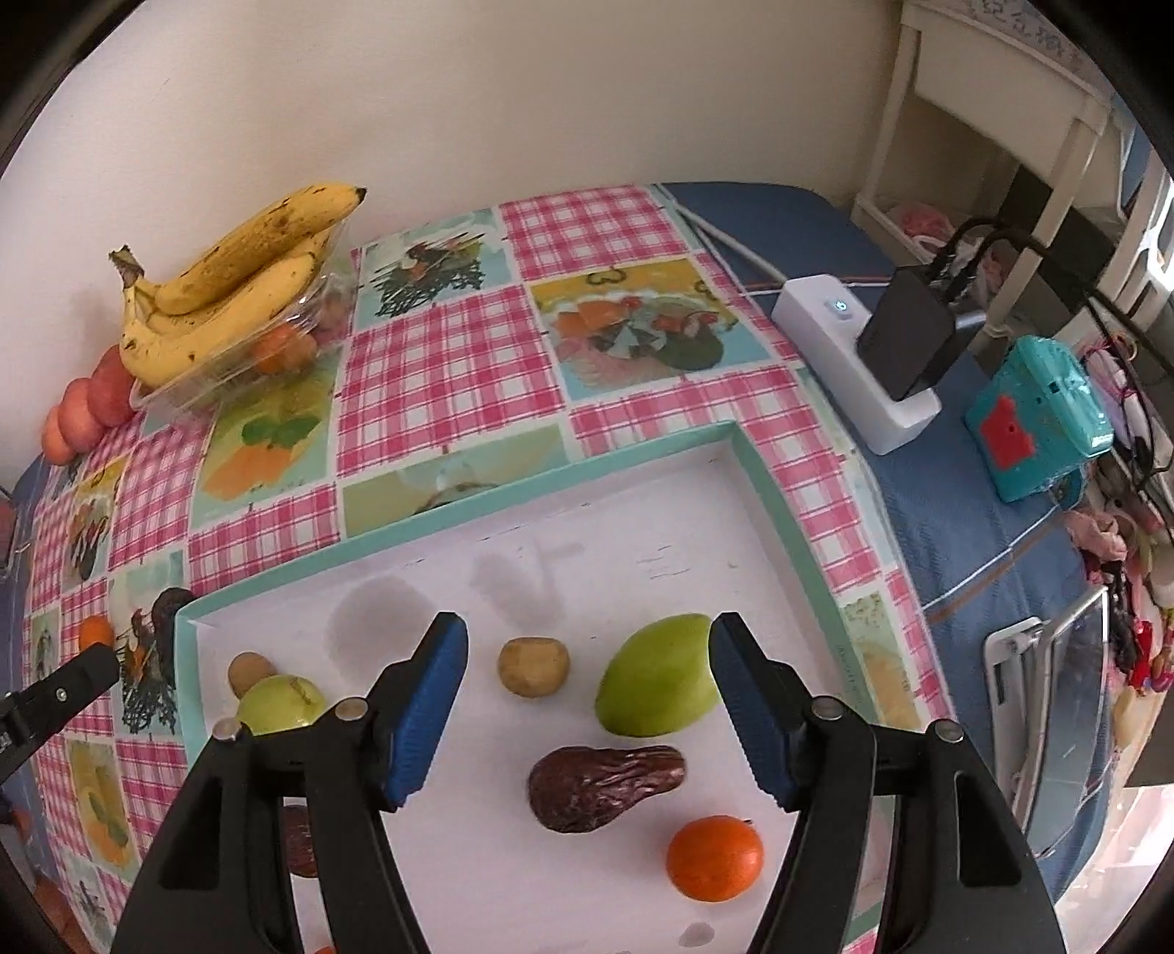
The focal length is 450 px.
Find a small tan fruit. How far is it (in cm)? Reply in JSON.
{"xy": [532, 664], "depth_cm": 15.1}
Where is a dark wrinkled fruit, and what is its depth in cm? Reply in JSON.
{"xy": [580, 789], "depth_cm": 12.6}
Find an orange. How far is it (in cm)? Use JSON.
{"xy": [715, 856], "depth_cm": 11.3}
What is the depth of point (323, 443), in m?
0.216
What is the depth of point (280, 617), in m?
0.178
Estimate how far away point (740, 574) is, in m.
0.181
